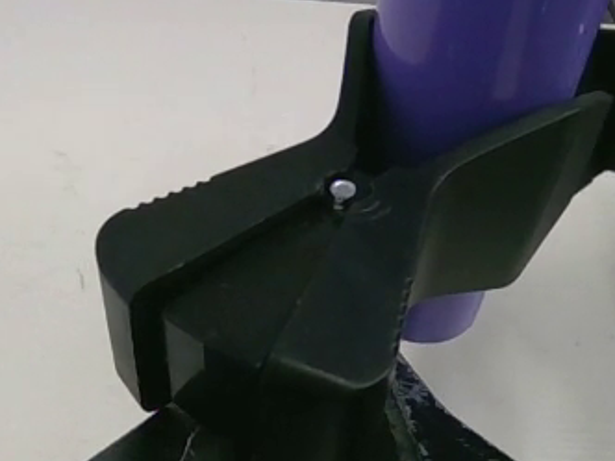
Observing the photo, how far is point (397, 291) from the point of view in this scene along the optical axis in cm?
10.1

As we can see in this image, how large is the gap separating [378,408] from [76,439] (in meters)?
0.255

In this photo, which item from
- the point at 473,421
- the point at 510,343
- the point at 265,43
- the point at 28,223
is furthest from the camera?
the point at 265,43

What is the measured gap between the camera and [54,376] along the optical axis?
1.141 feet

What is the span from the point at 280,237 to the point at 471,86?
36 millimetres

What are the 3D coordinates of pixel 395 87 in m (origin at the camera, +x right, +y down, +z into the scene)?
(0.013, -0.021, 0.123)

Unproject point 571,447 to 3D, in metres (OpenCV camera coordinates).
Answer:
(0.114, 0.094, 0.340)

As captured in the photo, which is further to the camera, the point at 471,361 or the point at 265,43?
the point at 265,43

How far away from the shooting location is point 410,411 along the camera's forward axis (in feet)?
0.348

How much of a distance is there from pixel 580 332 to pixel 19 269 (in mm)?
274

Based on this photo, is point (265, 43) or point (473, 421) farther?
point (265, 43)

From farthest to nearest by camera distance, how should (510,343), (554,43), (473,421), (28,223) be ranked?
(28,223) → (510,343) → (473,421) → (554,43)

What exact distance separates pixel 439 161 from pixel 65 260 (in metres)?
0.313

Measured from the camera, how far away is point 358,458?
0.357 feet

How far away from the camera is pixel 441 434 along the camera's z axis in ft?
0.321

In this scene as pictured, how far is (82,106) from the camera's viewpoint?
1.593 feet

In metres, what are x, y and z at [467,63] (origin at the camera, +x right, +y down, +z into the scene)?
(0.023, -0.024, 0.116)

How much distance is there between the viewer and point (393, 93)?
12.3 cm

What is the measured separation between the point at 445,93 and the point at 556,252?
327 mm

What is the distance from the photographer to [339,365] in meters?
0.095

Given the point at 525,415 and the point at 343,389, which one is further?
the point at 525,415

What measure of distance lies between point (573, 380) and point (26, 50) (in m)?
0.388

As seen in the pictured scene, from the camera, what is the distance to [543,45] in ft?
0.379
